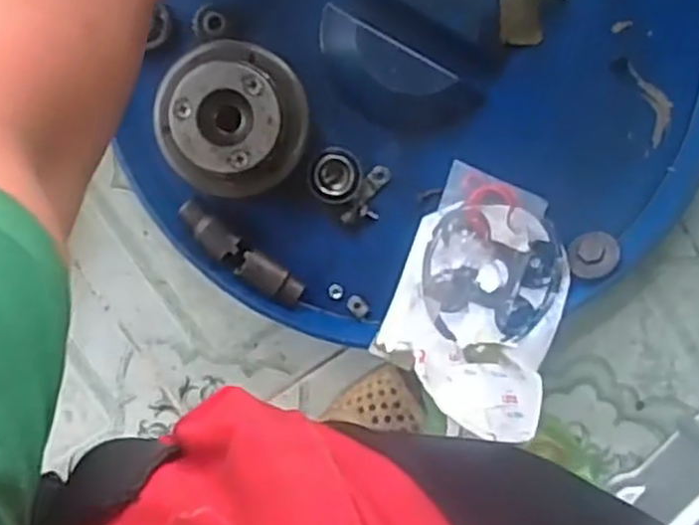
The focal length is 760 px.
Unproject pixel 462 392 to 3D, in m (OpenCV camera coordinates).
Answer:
(0.070, 0.079, 0.463)

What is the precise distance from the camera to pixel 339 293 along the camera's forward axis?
1.880 ft

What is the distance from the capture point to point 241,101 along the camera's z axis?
0.509 metres

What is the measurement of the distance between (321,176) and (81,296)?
0.207 metres

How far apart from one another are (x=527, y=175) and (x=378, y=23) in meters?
0.159

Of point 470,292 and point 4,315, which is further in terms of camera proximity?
point 470,292

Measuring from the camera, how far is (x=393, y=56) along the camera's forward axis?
1.748ft

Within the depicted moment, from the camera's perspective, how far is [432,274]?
537mm

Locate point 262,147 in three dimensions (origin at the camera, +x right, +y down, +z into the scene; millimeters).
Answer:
(-58, -77, 509)

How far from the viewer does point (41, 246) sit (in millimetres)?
215

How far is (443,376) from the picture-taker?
0.462 meters

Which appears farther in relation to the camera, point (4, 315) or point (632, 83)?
point (632, 83)

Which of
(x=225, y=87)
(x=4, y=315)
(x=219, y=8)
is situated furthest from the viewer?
(x=219, y=8)

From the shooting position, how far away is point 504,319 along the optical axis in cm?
53.9

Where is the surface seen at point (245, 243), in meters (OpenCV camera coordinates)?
(-0.076, -0.014, 0.556)

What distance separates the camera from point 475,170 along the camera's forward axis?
1.829 ft

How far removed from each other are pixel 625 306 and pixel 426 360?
7.92 inches

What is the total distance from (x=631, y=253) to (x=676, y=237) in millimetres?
47

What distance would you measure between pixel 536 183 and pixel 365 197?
0.428 feet

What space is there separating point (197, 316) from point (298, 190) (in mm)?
126

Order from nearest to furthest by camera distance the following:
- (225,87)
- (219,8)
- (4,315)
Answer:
(4,315)
(225,87)
(219,8)

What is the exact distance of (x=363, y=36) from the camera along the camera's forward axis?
53.6 cm

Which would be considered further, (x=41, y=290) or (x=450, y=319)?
(x=450, y=319)
